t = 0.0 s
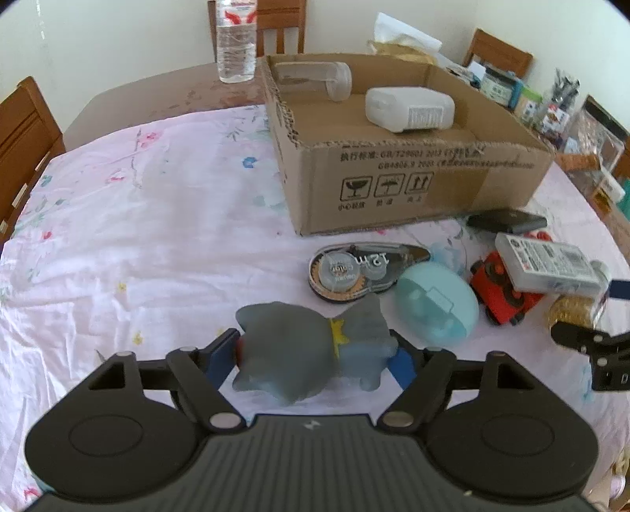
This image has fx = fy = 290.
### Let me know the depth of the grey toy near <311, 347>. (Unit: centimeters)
12.4 centimeters

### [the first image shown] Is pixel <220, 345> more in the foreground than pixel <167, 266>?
yes

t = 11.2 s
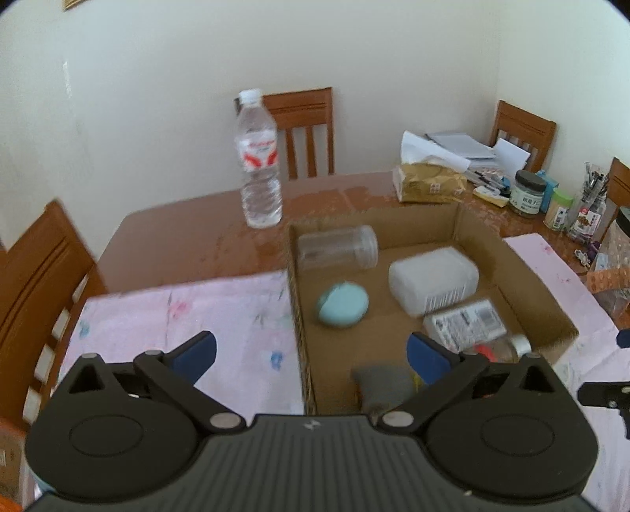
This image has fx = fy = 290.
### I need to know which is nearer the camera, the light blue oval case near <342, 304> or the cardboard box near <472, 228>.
the light blue oval case

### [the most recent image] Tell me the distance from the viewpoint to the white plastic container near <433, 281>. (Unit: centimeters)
27.8 centimeters

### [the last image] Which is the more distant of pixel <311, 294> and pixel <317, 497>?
pixel <311, 294>

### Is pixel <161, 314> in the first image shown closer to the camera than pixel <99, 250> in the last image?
yes

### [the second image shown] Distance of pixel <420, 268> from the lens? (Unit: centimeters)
29.2 centimeters

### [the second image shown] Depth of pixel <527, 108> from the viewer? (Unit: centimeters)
97.5 centimeters

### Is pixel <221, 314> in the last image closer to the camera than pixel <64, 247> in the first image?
no

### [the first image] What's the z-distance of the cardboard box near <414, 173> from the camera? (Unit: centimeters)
18.1 centimeters

